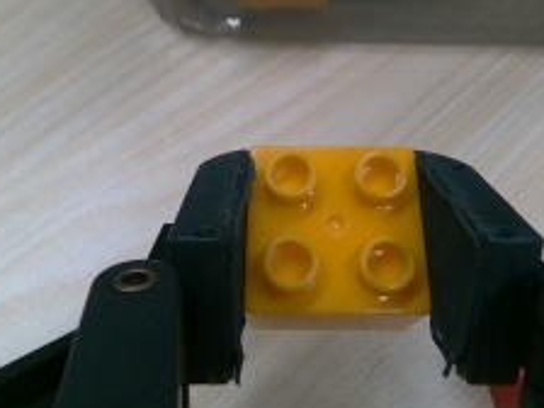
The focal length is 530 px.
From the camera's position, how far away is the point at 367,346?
14.3 cm

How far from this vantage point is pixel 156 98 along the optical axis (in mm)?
178

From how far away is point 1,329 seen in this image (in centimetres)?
14.5

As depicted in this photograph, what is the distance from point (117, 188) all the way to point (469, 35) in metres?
0.130

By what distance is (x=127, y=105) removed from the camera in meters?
0.177

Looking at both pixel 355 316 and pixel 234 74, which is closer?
pixel 355 316

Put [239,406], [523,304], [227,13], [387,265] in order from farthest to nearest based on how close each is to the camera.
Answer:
1. [227,13]
2. [239,406]
3. [387,265]
4. [523,304]

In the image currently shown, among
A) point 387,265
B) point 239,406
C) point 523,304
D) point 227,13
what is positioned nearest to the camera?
point 523,304

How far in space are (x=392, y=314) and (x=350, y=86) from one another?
0.351 feet

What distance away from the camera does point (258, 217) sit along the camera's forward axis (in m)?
0.099

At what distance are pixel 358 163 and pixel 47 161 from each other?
0.358ft

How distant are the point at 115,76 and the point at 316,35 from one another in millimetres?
71

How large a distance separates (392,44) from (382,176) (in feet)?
0.320

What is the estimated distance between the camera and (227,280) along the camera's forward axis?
0.251 feet

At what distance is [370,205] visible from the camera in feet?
0.331

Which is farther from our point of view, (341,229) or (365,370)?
(365,370)

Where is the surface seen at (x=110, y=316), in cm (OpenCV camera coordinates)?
(-1.9, 1.4, 6.5)

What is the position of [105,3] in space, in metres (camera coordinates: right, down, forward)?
(-0.063, -0.076, 0.197)

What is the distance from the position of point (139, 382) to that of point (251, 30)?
146 mm

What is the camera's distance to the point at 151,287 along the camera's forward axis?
71mm

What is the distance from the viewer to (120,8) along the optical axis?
0.642 ft

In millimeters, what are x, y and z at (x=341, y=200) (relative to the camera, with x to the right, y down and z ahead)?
(13, -1, 102)

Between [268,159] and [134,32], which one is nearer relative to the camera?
[268,159]
